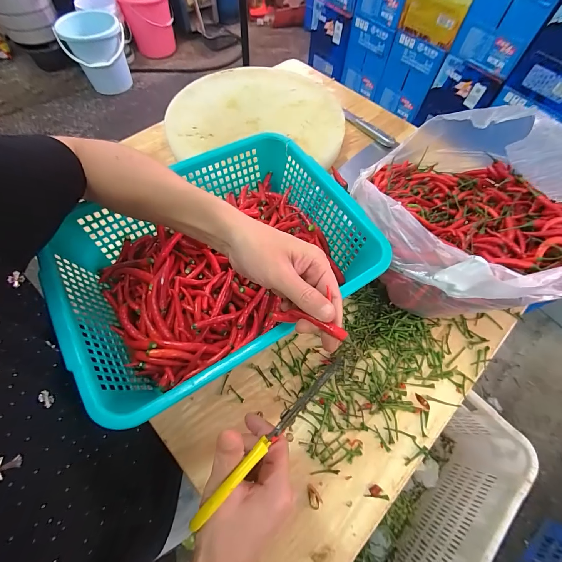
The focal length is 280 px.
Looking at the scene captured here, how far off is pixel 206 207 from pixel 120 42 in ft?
7.439

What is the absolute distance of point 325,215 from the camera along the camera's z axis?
0.441m

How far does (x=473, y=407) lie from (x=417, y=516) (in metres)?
0.409

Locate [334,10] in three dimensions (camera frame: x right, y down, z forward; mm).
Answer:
(234, -1190, 1248)

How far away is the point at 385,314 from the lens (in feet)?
1.422

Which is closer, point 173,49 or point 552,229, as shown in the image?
point 552,229

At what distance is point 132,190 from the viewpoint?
1.034 ft

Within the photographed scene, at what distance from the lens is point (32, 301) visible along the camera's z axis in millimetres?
286

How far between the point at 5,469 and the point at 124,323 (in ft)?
0.615

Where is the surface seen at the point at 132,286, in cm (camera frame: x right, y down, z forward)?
(-21.5, 0.9, 41.2)

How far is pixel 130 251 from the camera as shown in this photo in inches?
17.68

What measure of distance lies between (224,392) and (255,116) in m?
0.541

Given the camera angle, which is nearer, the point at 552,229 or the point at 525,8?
the point at 552,229

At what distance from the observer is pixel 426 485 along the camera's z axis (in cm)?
93.9

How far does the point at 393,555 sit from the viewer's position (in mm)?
837

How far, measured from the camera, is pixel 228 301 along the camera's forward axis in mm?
394

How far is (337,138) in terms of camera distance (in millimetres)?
576

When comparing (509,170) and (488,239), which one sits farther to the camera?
(509,170)

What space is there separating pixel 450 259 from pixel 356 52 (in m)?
1.400

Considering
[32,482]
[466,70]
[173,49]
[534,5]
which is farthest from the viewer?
[173,49]

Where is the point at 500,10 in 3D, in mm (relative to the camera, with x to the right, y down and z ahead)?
(678, -835, 878)

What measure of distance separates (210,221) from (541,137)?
0.442 meters

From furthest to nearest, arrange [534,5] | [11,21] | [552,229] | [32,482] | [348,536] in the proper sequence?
[11,21] > [534,5] > [552,229] > [348,536] > [32,482]
